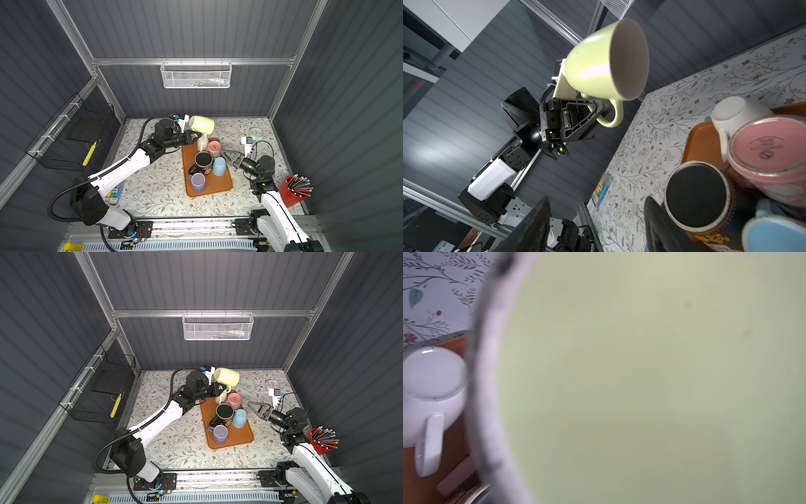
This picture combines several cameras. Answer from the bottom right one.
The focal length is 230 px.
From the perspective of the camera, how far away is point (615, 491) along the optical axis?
0.101 meters

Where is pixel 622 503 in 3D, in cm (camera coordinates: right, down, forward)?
(0.7, 3.6, 7.8)

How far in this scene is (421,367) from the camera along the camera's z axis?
0.238 m

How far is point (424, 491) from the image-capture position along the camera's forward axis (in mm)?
297

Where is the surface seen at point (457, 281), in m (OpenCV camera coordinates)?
(-0.233, -0.148, 0.398)

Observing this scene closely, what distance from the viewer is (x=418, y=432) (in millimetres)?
259

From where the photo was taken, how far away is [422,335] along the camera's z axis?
34.5 centimetres

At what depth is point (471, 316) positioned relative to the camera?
0.393 meters

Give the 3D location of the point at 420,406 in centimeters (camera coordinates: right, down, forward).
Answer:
(-15.9, 2.1, 23.3)

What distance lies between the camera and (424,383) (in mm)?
236

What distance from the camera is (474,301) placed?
1.330 ft

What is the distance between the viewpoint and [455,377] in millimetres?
252
